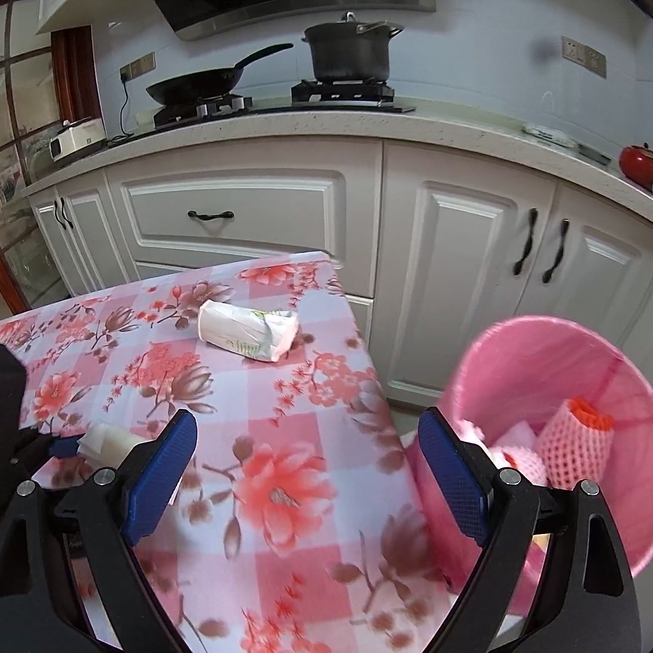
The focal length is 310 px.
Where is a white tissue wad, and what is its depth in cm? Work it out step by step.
Pixel: (254, 334)
Opposite edges: (197, 325), (294, 338)
Size in pixels = √((294 − 197)² + (338 − 325)²) = 98 px
Actual size ≈ 9.5 cm
Depth = focal length × actual size ÷ size in pixels = 310 × 9.5 ÷ 98 = 30.1 cm
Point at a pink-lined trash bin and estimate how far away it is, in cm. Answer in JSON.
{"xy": [525, 365], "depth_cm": 25.0}
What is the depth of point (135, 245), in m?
0.805
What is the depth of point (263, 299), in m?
0.370
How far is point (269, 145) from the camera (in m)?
0.475
